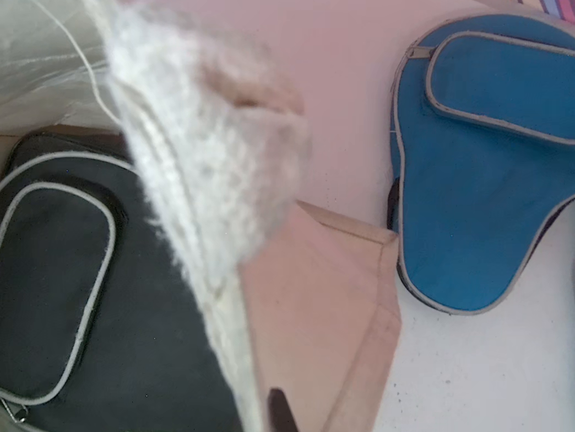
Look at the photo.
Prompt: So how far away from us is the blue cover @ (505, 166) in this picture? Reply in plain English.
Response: In camera coordinates, the blue cover @ (505, 166) has a depth of 0.343 m.

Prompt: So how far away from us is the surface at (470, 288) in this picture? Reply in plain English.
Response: In camera coordinates, the surface at (470, 288) has a depth of 0.324 m.

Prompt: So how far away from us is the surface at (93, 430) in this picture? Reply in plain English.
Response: In camera coordinates, the surface at (93, 430) has a depth of 0.251 m.

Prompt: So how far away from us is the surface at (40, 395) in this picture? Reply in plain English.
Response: In camera coordinates, the surface at (40, 395) has a depth of 0.247 m.

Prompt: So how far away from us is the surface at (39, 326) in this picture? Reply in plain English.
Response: In camera coordinates, the surface at (39, 326) has a depth of 0.248 m.

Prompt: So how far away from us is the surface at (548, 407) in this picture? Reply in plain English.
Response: In camera coordinates, the surface at (548, 407) has a depth of 0.321 m.

